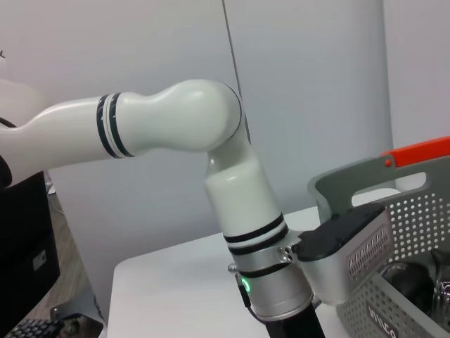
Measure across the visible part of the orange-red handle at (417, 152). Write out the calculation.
Real size ≈ 2.4 cm
Endpoints: (415, 144), (419, 161)
Size in the image = √((419 - 415)² + (161 - 144)²) = 17 px
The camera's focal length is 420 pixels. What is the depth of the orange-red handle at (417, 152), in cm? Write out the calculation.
Distance from the camera = focal length · real size / size in the image = 420 · 2.4 / 17 = 59.3 cm
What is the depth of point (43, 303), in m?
2.076
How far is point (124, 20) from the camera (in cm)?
72.0
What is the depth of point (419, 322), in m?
0.334
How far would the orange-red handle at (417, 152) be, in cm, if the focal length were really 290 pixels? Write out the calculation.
Distance from the camera = focal length · real size / size in the image = 290 · 2.4 / 17 = 40.9 cm
